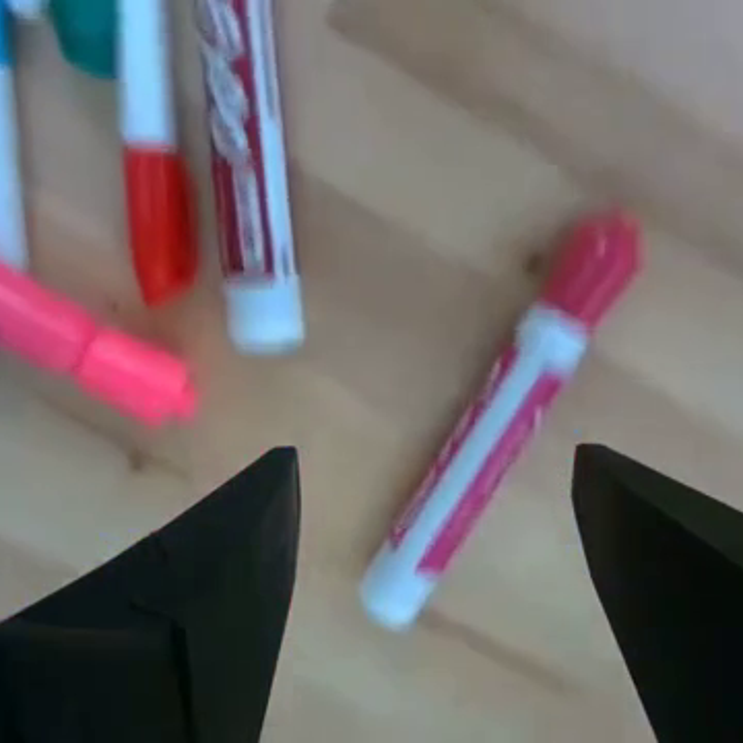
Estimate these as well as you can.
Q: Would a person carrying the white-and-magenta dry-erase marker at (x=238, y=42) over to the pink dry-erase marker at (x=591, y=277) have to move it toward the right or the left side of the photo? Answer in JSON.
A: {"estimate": "right"}
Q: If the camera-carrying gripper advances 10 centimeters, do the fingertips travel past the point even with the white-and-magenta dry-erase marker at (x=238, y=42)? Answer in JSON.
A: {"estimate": true}
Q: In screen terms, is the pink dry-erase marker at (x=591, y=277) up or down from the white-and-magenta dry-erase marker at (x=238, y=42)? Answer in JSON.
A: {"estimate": "down"}
